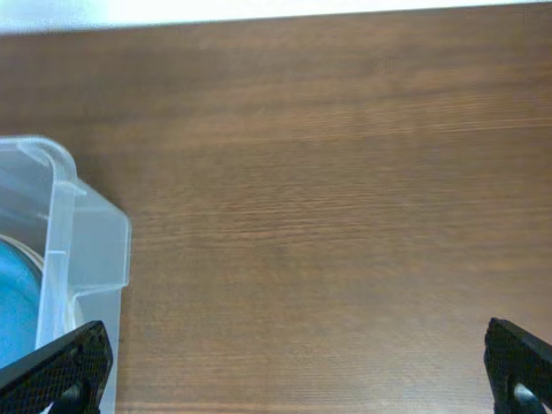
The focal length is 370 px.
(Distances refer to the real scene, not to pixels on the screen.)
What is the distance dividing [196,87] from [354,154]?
17.8 centimetres

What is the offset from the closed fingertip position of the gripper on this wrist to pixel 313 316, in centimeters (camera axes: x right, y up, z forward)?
(3.1, -6.4, 24.0)

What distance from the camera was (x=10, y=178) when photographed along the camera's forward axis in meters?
0.271

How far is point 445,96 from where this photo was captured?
1.238 feet

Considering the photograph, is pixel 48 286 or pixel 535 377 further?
pixel 48 286

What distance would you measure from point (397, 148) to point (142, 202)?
0.256m

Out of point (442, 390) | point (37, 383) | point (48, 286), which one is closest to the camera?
point (37, 383)

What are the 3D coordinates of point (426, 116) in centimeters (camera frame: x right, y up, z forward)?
(15.3, 9.2, 37.3)

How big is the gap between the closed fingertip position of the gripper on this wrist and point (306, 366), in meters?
0.255

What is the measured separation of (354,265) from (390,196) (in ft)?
0.248

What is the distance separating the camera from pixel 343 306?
1.103 ft

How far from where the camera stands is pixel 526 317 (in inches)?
12.84

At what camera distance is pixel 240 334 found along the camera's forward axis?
335mm

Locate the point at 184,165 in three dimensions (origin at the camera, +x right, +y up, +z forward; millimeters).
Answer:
(-90, 42, 373)

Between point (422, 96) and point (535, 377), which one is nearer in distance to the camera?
point (535, 377)

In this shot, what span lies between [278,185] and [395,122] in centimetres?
13.5

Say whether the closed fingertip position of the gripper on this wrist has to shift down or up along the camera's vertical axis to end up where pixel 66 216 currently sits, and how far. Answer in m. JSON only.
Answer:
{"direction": "up", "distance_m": 0.029}

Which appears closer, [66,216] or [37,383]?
[37,383]

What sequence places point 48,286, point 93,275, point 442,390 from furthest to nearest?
point 442,390
point 93,275
point 48,286

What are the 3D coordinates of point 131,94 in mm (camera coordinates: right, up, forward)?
(-150, 117, 393)

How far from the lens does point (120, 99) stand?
39.2 cm

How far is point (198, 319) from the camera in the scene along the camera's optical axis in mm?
339

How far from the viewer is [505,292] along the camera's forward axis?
0.332 meters

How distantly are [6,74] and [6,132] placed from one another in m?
0.069

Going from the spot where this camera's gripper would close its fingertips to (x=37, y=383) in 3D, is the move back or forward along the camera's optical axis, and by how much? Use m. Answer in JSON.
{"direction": "back", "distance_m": 0.024}

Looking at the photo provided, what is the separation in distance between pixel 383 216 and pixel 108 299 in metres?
0.254

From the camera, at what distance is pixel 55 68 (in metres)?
0.405
